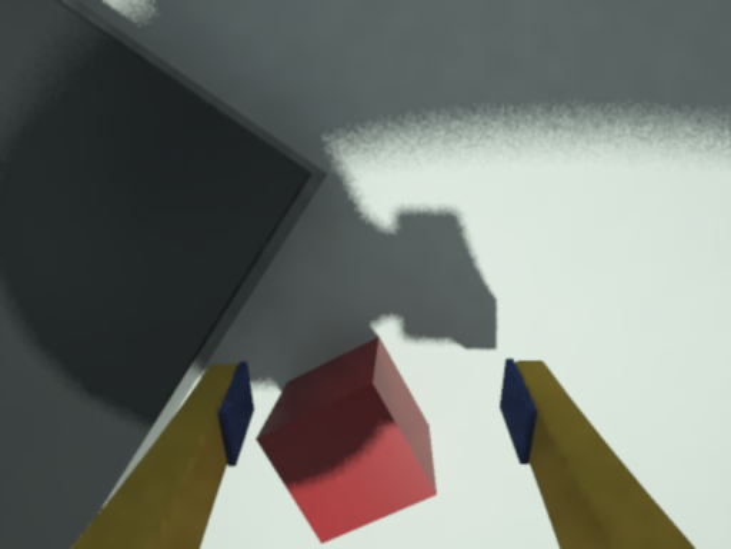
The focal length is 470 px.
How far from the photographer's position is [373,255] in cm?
13.4

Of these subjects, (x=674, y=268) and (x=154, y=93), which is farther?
(x=674, y=268)

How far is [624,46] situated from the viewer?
0.388ft

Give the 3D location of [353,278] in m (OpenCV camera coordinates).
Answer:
(-0.003, 0.001, 0.136)

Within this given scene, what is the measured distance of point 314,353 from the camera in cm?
14.1

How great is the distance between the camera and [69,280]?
0.12 meters

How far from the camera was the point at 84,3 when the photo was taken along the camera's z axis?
126 millimetres

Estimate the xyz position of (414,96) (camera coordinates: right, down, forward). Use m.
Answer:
(0.013, -0.047, 0.124)

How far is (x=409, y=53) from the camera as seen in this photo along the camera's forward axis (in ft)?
0.40

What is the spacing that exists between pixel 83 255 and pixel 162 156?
1.24 inches

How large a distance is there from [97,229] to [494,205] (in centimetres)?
10.0

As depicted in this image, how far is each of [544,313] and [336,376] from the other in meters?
0.06

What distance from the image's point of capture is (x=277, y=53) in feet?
0.41

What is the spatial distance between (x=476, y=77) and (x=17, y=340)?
13.5 centimetres

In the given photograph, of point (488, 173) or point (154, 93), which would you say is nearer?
point (154, 93)

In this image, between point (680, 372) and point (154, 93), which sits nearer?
point (154, 93)

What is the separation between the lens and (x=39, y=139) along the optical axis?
109 mm
